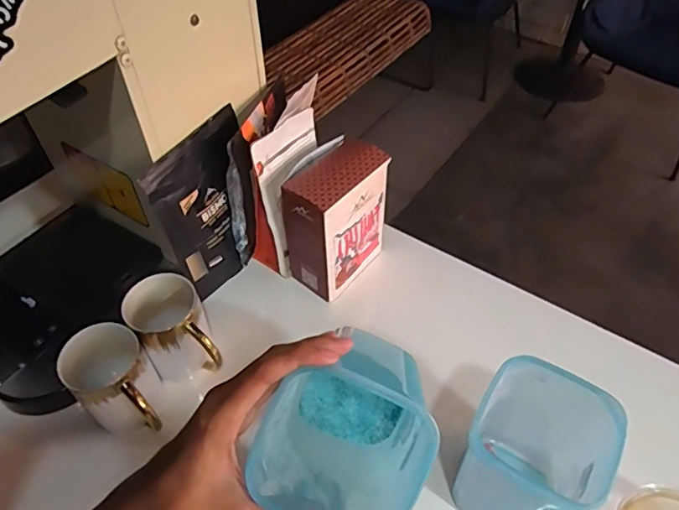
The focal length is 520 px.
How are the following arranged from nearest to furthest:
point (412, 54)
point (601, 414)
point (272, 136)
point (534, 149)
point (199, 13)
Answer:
point (601, 414) → point (199, 13) → point (272, 136) → point (534, 149) → point (412, 54)

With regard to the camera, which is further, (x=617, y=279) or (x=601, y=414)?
(x=617, y=279)

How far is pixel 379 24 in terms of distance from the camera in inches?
76.29

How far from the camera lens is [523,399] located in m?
0.453

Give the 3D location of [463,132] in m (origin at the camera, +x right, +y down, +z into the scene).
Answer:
(0.535, -0.524, 2.237)

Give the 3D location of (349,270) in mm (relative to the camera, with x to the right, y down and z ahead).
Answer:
(11, 18, 603)

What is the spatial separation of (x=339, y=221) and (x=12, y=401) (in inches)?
14.57

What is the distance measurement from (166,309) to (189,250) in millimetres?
68

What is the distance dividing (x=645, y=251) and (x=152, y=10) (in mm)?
1758

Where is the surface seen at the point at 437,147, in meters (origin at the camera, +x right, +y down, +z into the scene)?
(0.416, -0.455, 2.201)

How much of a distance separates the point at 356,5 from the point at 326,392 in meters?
1.922

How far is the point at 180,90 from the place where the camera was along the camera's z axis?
1.574 feet

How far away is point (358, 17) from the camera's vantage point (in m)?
1.953

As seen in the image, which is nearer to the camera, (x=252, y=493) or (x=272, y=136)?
(x=252, y=493)

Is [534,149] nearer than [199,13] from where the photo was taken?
No

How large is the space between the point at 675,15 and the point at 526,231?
88.7cm

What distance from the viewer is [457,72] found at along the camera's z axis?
224.8cm

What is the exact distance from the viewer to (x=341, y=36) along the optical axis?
1857 mm

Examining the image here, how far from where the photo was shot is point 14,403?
511mm

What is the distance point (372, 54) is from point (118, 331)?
62.61 inches

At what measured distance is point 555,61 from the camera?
2.208 metres

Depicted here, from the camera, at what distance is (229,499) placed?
302mm

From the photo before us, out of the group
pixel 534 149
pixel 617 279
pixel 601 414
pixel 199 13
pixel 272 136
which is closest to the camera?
pixel 601 414
